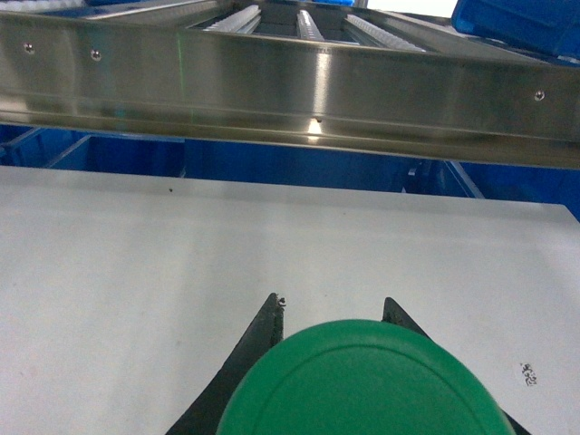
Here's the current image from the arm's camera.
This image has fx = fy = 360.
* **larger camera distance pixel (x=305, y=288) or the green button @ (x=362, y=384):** pixel (x=305, y=288)
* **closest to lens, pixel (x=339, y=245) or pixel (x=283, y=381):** pixel (x=283, y=381)
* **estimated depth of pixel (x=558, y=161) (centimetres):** 39.0
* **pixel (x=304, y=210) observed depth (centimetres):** 42.3
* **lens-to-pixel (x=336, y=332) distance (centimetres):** 7.4
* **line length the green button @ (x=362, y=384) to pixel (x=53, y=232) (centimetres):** 39.6
